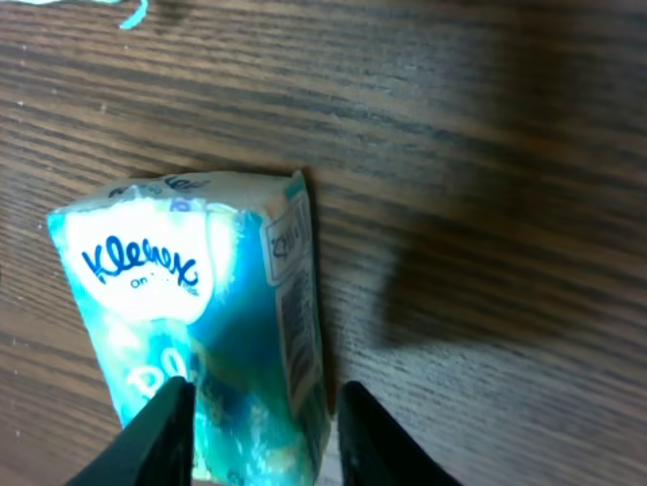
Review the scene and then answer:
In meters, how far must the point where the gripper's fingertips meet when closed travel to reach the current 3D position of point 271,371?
0.012

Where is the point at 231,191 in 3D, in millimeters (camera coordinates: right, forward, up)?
(-18, 82, 10)

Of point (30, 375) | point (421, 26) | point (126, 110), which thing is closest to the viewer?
point (421, 26)

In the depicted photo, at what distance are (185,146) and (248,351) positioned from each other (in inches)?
1.93

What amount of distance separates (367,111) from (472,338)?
0.174 feet

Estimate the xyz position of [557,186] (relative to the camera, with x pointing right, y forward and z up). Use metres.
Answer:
(0.040, 0.080, 0.010)

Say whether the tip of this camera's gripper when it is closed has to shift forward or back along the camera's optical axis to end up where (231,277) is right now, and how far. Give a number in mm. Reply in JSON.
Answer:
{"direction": "back", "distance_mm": 17}

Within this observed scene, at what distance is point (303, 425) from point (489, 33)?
0.085 m

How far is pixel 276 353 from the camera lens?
0.282ft

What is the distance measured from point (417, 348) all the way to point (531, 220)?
3.8cm

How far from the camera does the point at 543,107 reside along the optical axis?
0.076m

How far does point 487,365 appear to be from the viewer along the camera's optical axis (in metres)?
0.100

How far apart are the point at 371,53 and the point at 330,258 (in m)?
0.043

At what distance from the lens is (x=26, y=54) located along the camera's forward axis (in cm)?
10.0

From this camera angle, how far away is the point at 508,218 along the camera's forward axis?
0.085 m

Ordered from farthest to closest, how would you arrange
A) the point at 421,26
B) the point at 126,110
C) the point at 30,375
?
1. the point at 30,375
2. the point at 126,110
3. the point at 421,26

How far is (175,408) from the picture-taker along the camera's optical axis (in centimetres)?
7.3

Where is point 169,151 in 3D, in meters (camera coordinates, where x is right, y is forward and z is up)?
(-0.037, 0.100, 0.022)

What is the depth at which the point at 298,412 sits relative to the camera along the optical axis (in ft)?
0.310

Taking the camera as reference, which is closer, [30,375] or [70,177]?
[70,177]

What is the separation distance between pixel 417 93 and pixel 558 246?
3.8 cm

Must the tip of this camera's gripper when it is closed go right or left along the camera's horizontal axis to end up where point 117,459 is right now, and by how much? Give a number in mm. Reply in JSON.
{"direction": "left", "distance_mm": 18}

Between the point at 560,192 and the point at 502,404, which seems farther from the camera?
the point at 502,404

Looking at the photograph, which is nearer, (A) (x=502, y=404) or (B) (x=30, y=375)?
(A) (x=502, y=404)

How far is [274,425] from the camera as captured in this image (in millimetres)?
90

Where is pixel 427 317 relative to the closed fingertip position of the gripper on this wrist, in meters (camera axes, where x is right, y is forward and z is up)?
(0.033, 0.005, 0.018)

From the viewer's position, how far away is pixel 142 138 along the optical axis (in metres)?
0.101
